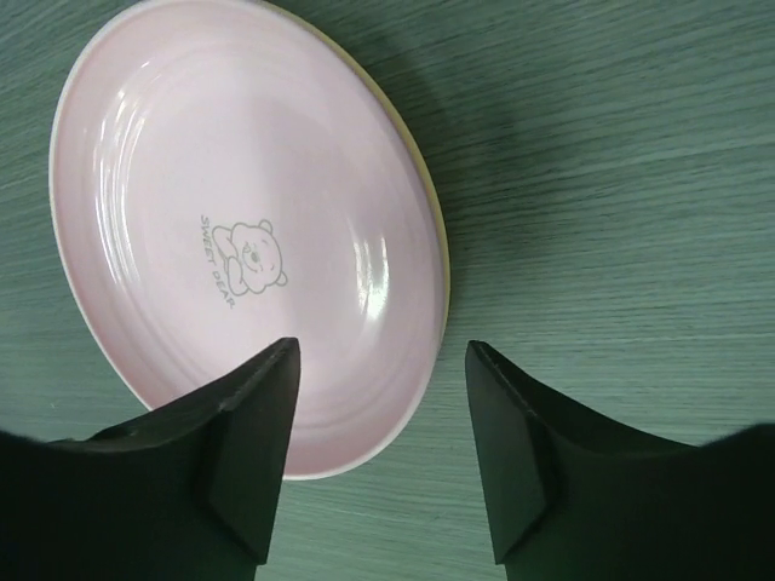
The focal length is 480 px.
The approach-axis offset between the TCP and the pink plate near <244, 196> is 8 centimeters.
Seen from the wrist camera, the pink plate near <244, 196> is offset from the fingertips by 6 centimeters left.
